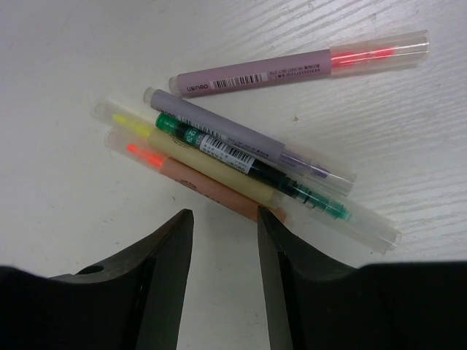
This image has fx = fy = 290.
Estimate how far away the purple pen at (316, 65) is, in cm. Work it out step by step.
Physical size ~ 12.3 cm
Edges: (171, 92), (428, 46)
Size in pixels = sqrt((428 - 171)**2 + (92 - 46)**2) = 261 px
Depth = focal length * physical size / size in pixels = 290 * 12.3 / 261 = 13.7 cm
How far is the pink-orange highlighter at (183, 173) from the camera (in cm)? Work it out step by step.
Physical size ~ 1.1 cm
Edges: (179, 182), (187, 166)
Size in pixels = sqrt((187 - 179)**2 + (182 - 166)**2) = 18 px
Depth = focal length * physical size / size in pixels = 290 * 1.1 / 18 = 17.7 cm
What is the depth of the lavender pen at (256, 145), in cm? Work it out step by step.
Physical size ~ 12.4 cm
Edges: (143, 100), (352, 184)
Size in pixels = sqrt((352 - 143)**2 + (184 - 100)**2) = 225 px
Depth = focal length * physical size / size in pixels = 290 * 12.4 / 225 = 16.0 cm
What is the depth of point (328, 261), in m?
0.08
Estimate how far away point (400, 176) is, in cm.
14.3
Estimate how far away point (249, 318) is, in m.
0.19
